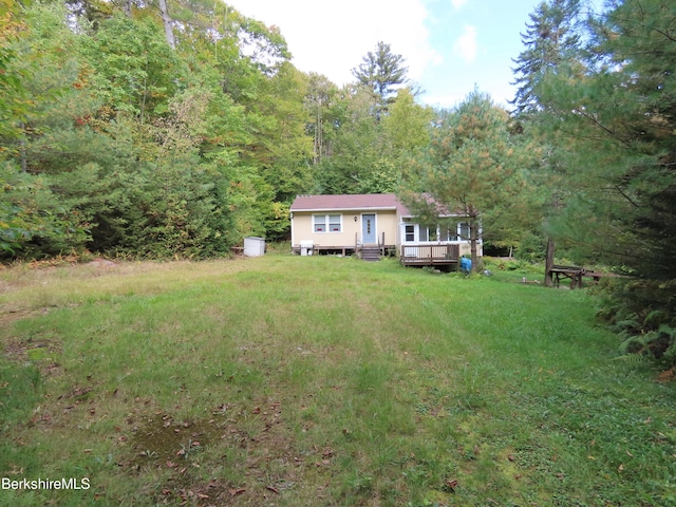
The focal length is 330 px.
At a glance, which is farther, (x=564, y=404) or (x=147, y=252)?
(x=147, y=252)

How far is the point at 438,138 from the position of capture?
40.5 ft

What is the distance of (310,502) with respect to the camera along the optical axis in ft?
6.91

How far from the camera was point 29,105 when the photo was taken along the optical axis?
3.58 metres

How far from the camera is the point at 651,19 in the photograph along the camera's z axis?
330 cm

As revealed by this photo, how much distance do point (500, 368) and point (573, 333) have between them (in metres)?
2.26

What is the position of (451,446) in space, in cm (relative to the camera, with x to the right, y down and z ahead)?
(91, 154, 263)

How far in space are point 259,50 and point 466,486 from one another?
26.5 meters

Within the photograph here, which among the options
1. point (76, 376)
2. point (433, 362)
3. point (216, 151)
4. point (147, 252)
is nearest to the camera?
point (76, 376)

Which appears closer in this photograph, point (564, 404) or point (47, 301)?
point (564, 404)

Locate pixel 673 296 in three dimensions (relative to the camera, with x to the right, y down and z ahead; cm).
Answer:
(455, 58, 446)

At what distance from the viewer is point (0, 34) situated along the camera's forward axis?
6.16 metres

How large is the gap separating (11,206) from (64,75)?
9.32m

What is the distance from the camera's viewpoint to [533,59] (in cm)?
2767

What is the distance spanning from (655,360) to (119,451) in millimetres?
5896

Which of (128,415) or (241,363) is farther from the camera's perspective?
(241,363)

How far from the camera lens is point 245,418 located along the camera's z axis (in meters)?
3.01

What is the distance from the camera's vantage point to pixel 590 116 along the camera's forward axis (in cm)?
424

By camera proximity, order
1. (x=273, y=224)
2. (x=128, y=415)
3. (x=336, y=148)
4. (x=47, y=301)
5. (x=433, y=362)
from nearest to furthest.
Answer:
(x=128, y=415), (x=433, y=362), (x=47, y=301), (x=273, y=224), (x=336, y=148)

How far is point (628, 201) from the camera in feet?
14.0

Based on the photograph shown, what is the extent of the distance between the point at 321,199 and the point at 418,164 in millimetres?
8788

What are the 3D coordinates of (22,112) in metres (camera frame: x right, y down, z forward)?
(-3.44, -1.54, 3.59)

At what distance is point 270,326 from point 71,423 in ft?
9.18
